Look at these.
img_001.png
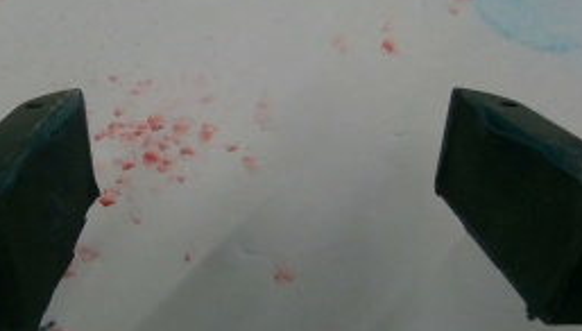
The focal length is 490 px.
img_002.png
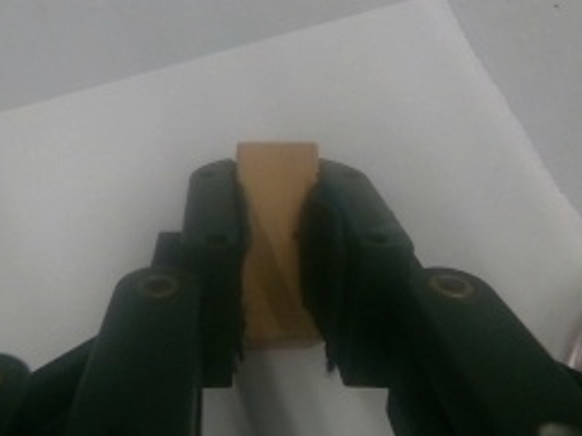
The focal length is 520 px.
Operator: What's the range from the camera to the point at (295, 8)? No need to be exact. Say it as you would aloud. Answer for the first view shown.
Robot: one hundred fifty-nine millimetres
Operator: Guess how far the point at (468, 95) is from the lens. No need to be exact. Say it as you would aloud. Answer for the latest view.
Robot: one hundred thirty-three millimetres
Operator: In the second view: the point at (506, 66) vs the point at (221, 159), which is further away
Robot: the point at (506, 66)
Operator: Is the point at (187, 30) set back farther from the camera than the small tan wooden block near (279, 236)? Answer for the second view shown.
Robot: yes
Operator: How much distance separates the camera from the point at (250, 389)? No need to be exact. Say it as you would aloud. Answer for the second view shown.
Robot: one hundred three millimetres
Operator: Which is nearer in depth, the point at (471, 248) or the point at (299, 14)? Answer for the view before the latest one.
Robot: the point at (471, 248)
